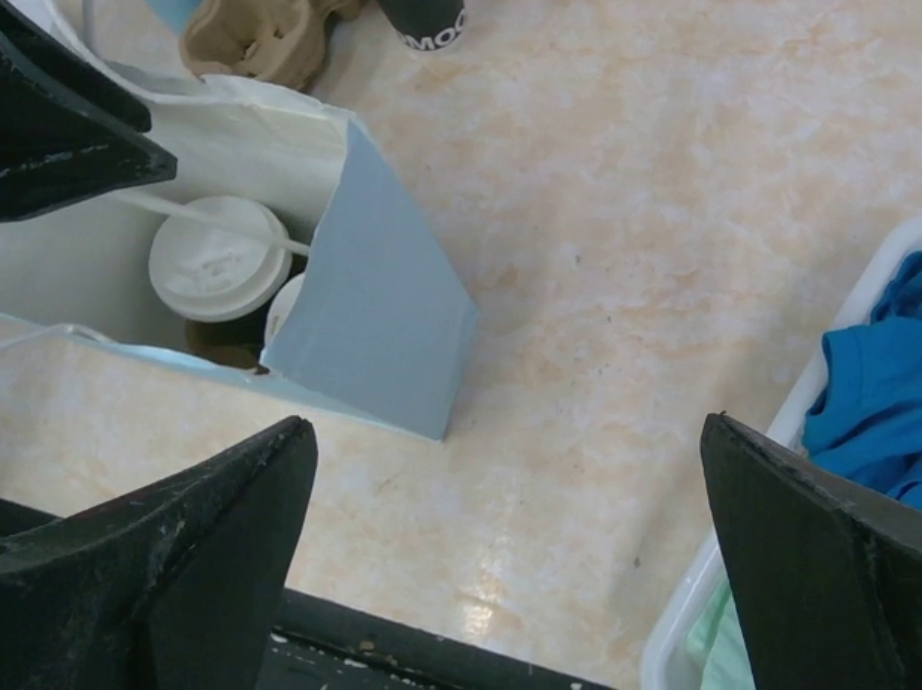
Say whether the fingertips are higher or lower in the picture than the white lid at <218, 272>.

lower

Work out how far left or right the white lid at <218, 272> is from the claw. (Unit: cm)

left 19.0

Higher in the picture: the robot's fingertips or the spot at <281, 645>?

the robot's fingertips

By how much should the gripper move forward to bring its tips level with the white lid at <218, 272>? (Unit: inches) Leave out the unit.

8.5

